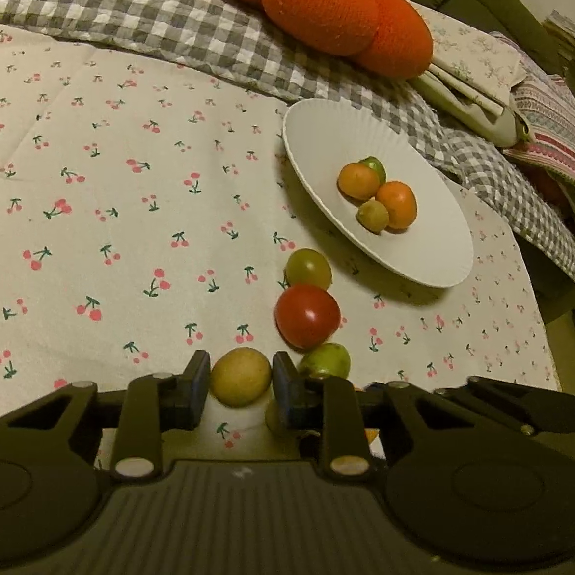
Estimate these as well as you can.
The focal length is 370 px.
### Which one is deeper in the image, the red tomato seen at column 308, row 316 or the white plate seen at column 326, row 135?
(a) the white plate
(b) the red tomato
(a)

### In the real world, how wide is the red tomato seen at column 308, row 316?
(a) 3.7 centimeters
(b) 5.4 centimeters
(a)

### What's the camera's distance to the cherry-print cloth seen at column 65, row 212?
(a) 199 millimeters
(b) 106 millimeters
(a)

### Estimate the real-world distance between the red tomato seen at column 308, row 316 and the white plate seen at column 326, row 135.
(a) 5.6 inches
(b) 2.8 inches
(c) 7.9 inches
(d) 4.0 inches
(c)

